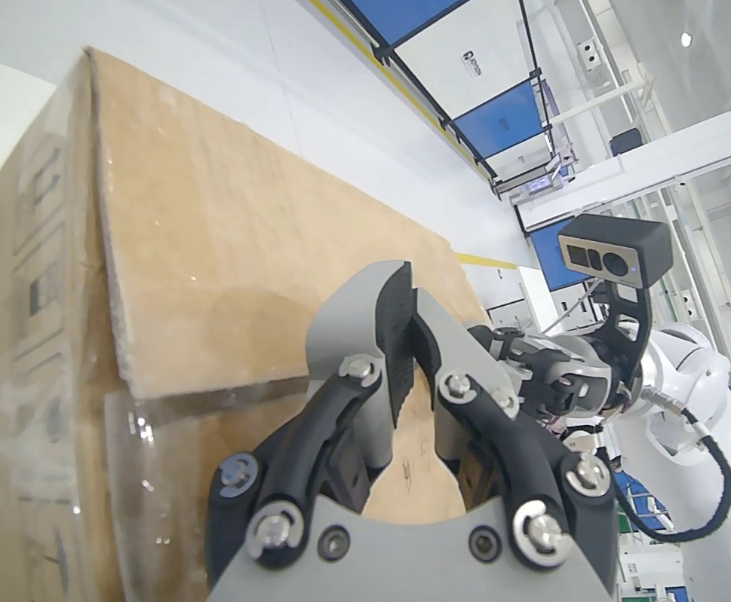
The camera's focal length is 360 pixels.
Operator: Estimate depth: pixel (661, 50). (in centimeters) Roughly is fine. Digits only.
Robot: 519
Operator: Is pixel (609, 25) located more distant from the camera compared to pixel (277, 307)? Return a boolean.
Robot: True
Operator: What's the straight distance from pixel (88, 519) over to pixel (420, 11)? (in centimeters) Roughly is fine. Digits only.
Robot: 315
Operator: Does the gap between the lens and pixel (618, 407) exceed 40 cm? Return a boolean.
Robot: False
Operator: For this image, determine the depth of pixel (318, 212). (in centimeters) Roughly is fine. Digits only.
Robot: 19
